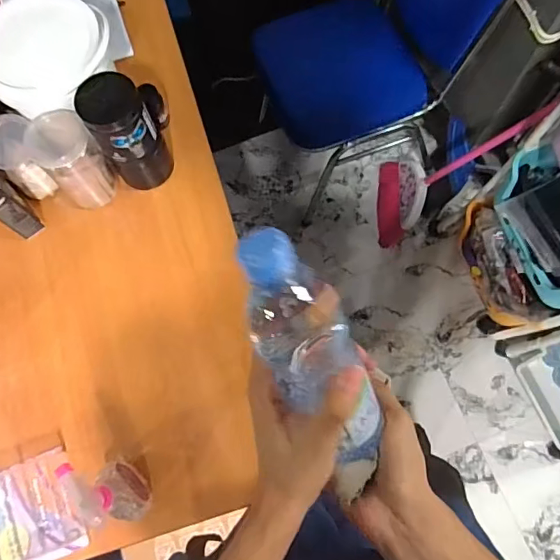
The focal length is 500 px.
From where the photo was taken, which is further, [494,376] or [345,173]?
[345,173]

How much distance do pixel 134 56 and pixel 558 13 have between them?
37.76 inches

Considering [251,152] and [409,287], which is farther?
[251,152]

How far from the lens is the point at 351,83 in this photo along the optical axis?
1.418m

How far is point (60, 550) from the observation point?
0.733 m

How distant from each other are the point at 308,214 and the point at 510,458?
1022mm

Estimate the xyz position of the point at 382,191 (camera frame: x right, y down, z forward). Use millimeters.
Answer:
(372, -321, 1810)

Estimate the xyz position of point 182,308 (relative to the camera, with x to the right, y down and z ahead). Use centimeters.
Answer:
(-17.0, 5.0, 86.1)

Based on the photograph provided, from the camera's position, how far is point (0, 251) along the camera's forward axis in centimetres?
88.8

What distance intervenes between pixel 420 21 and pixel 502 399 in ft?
4.005

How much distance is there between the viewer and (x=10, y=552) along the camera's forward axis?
0.746 metres

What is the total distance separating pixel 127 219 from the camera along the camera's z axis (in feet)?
2.983

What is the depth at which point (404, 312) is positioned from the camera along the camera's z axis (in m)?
1.701

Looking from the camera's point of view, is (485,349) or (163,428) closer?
(163,428)

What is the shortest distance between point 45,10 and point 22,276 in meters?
0.433

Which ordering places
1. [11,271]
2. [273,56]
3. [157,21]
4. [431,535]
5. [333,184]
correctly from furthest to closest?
[333,184]
[273,56]
[157,21]
[11,271]
[431,535]

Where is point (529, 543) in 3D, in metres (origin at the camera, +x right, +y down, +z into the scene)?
(0.754, 0.799, 1.504)

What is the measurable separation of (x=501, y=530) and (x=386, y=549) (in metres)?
1.393

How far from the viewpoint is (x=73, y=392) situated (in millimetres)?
818

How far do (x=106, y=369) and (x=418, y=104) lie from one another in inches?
43.26

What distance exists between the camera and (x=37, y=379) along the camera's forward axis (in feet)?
2.699

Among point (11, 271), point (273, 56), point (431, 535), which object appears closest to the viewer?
point (431, 535)

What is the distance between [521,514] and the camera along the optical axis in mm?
1526
